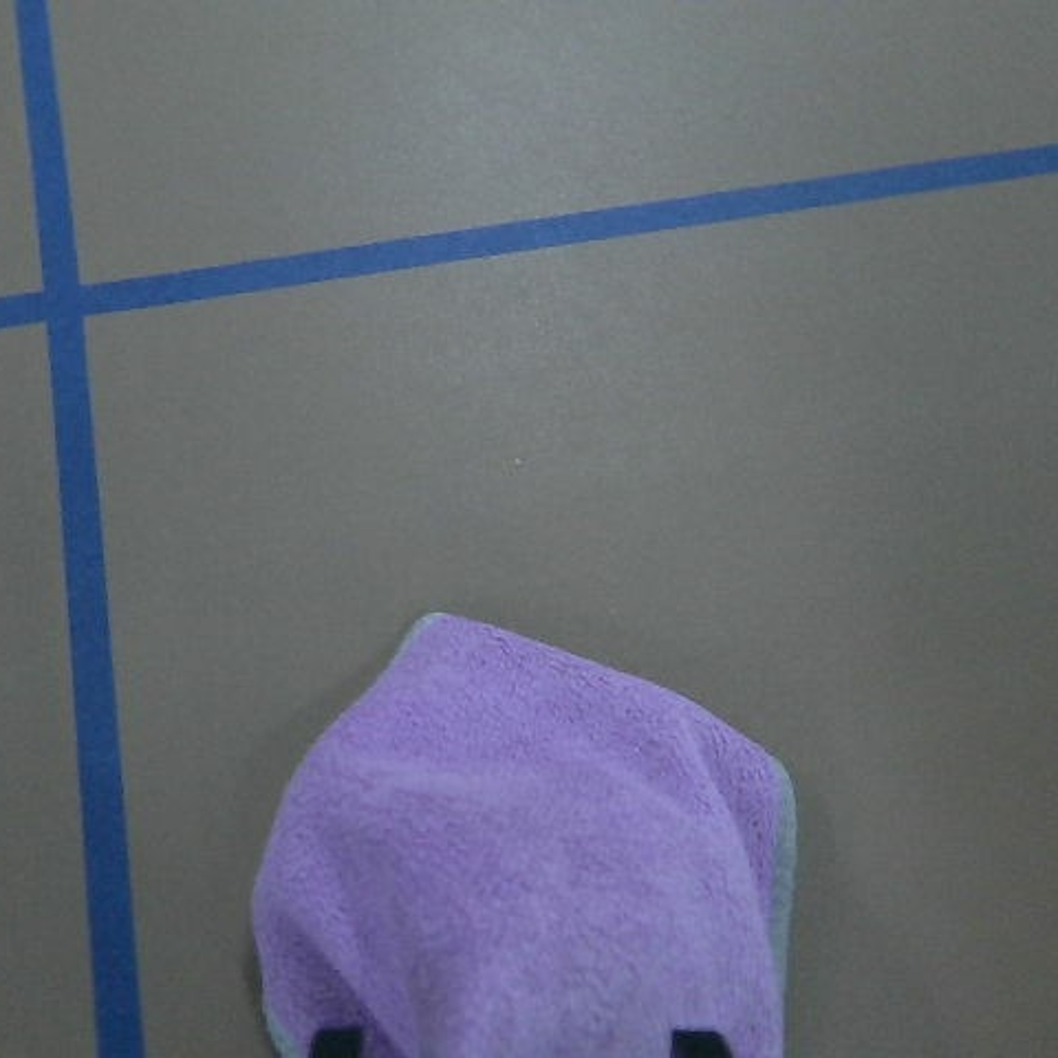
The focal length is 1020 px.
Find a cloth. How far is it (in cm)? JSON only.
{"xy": [519, 862], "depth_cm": 19.3}
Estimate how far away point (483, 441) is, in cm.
27.8
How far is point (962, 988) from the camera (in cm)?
23.7
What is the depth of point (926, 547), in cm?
27.2
